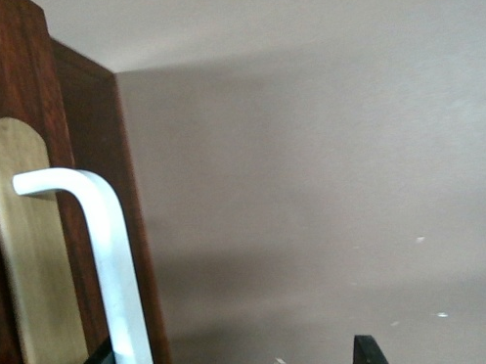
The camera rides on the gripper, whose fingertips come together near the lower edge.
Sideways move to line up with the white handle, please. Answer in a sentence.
To line the gripper up with the white handle, it needs to move 4.7 centimetres to the left.

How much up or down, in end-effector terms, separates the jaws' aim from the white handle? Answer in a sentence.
In the end effector frame, the vertical misalignment between the approach axis and the white handle is 7.1 centimetres up.

